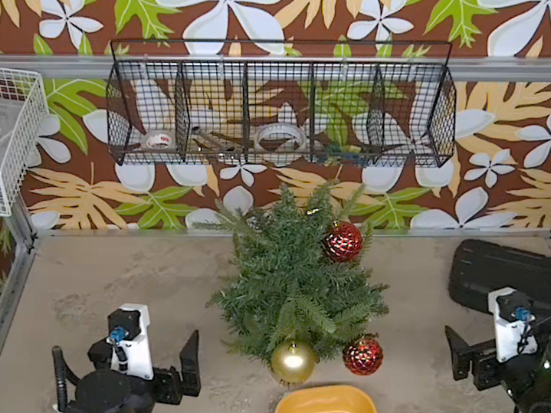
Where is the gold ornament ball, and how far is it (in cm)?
(293, 361), 73.0 cm
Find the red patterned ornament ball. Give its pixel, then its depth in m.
(342, 241), 0.735 m
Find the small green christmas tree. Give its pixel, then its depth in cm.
(279, 282), 78.2 cm
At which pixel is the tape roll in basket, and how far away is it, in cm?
(290, 135), 99.5 cm
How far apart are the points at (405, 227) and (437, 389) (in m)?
0.42
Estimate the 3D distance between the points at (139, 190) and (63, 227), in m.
0.22
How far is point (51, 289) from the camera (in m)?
1.14
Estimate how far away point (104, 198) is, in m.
1.21
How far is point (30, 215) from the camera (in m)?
1.24
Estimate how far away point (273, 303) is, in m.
0.77
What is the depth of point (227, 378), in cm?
100.6
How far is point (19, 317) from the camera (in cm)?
109.1
